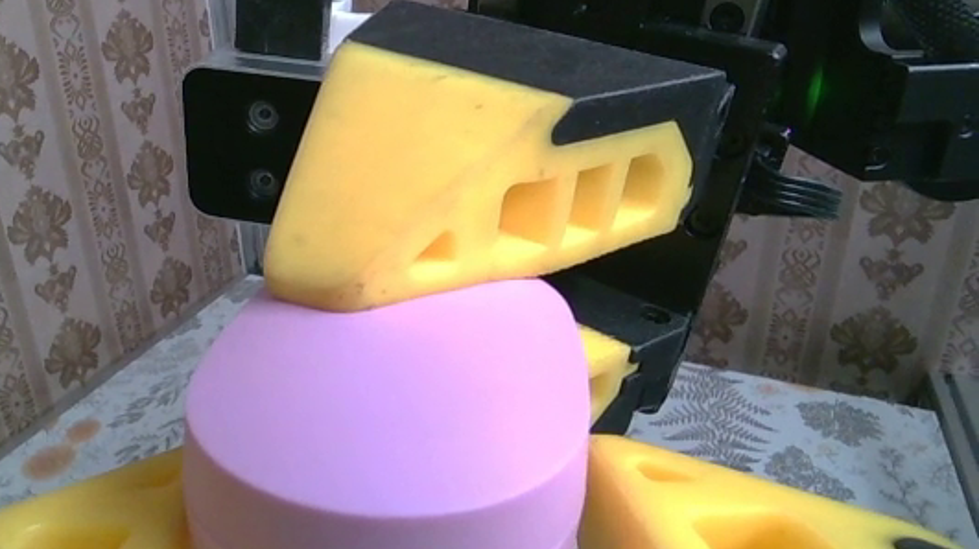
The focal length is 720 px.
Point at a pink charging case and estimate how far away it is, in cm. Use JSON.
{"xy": [380, 408], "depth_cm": 6.7}
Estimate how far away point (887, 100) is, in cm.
18.5
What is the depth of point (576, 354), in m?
0.08
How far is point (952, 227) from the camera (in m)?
0.60
